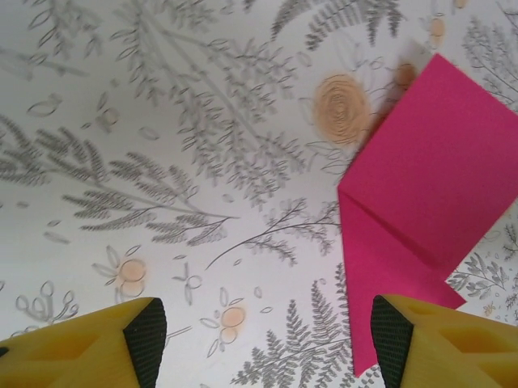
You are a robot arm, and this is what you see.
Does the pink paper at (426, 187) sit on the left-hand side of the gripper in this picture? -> no
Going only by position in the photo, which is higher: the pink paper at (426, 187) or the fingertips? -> the pink paper at (426, 187)
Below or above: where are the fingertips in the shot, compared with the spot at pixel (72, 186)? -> below
